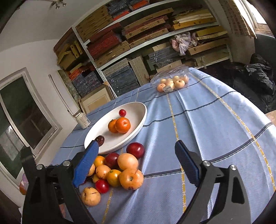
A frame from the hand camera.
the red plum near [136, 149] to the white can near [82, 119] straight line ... 0.455 meters
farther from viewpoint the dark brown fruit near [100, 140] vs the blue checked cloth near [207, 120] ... the dark brown fruit
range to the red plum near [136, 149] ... 0.220 meters
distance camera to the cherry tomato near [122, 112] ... 0.400 meters
